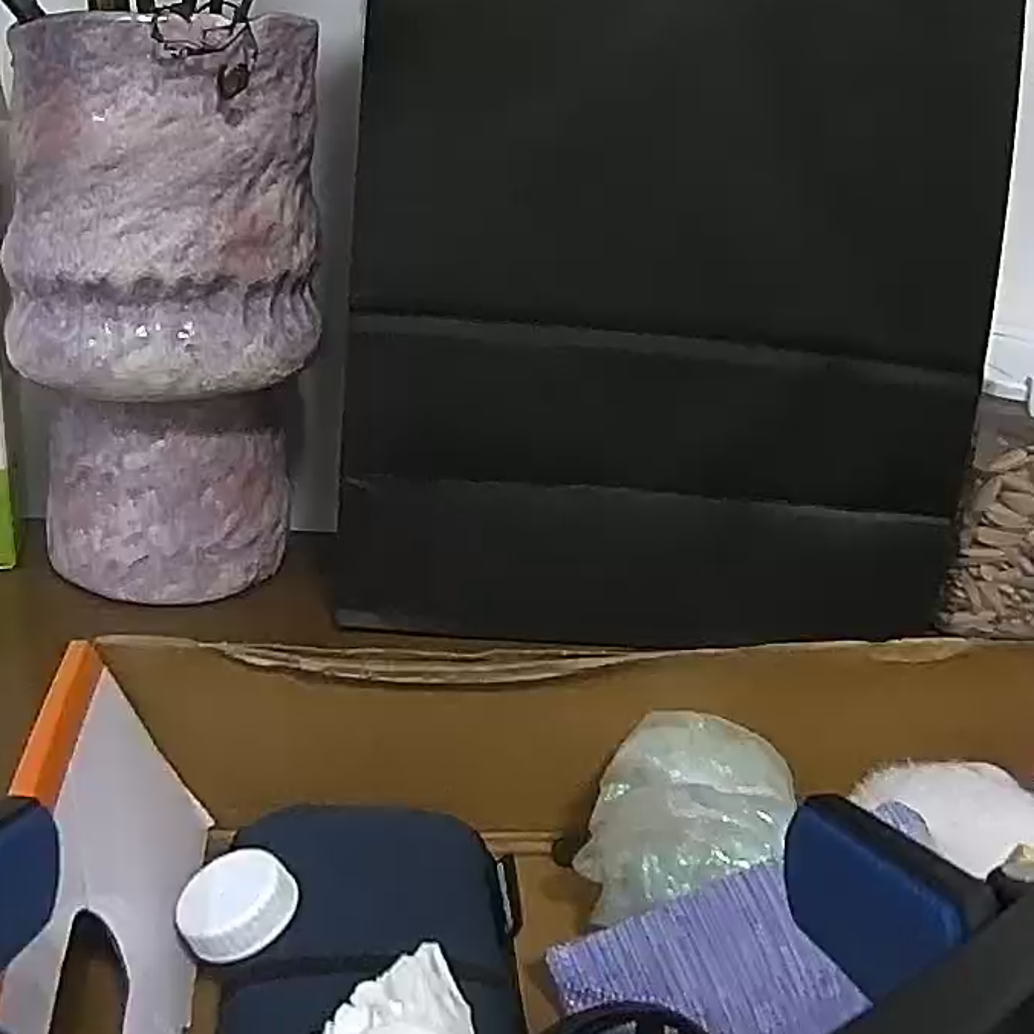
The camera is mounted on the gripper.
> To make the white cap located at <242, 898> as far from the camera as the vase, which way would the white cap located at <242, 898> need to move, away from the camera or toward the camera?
away from the camera
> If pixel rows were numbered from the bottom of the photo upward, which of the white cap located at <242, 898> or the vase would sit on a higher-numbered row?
the vase
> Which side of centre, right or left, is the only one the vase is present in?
left
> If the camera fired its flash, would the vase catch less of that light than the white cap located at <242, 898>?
yes
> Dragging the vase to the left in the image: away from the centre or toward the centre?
away from the centre
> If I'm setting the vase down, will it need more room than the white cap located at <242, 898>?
yes
